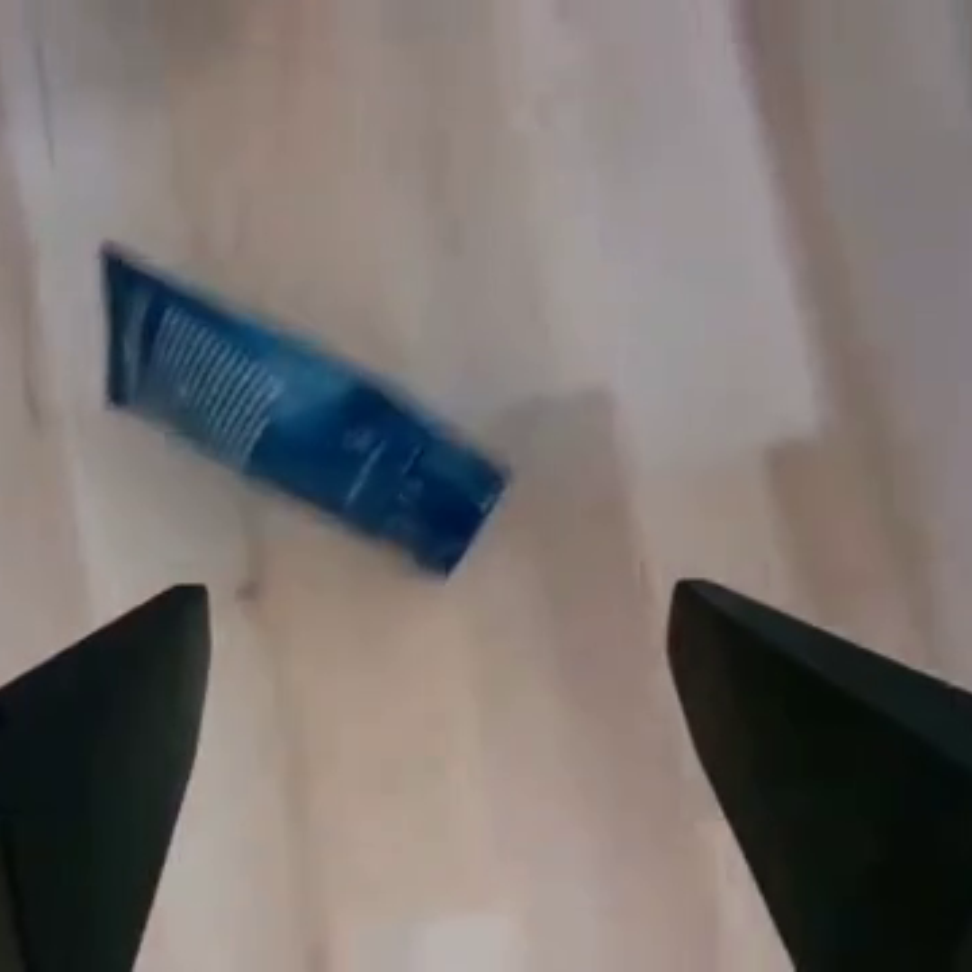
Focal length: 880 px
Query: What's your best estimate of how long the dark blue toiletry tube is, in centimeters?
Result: 9.5 cm
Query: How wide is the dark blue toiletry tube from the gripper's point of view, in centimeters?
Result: 3.0 cm
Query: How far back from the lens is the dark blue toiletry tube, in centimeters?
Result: 18.8 cm
